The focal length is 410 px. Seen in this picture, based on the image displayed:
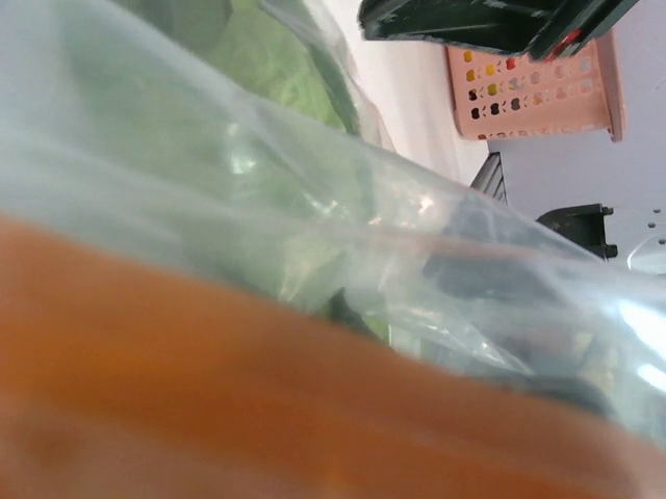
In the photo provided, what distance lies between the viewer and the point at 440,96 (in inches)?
18.77

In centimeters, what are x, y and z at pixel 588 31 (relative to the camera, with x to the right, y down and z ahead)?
(11.0, -9.5, 17.4)

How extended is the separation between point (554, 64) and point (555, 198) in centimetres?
34.3

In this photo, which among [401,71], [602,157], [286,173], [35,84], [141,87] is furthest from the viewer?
[602,157]

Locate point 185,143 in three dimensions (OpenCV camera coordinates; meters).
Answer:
(-0.058, -0.041, 0.156)

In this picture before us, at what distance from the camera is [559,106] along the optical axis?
43.6 cm

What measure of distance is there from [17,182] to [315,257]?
4.71 inches

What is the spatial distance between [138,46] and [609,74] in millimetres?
433

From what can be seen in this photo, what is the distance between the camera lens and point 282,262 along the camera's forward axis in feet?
0.605

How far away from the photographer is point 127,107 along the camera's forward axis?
0.144m

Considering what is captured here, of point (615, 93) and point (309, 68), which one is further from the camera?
point (615, 93)

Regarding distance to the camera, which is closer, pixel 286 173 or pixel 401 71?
pixel 286 173

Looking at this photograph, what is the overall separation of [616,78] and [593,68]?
0.024m

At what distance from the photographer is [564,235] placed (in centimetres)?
42.0

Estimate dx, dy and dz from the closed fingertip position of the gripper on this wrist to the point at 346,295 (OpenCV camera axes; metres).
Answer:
(0.007, 0.006, 0.066)

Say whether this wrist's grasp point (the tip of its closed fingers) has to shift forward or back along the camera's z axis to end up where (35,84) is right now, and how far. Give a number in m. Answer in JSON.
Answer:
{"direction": "back", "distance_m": 0.022}

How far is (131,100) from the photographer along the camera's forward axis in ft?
0.475

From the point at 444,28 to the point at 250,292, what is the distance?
5.74 inches

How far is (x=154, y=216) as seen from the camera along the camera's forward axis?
0.469 ft

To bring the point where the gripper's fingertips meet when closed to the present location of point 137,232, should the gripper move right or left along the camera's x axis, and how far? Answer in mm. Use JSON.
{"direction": "left", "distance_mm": 66}

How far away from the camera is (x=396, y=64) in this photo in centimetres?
37.3

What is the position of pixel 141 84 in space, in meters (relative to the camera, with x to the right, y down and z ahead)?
(-0.071, -0.061, 0.147)

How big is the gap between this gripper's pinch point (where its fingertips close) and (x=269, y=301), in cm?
4.1

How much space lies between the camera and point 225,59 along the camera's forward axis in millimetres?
171

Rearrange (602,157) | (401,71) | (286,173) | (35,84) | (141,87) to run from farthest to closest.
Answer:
(602,157) → (401,71) → (286,173) → (141,87) → (35,84)

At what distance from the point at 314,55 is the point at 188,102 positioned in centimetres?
8.4

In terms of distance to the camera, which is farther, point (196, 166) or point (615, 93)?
point (615, 93)
